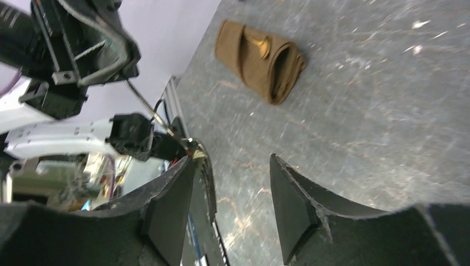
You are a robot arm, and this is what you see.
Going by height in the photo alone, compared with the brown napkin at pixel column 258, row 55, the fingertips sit lower.
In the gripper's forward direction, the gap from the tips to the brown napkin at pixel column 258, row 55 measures 260 millimetres.
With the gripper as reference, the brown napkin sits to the right.
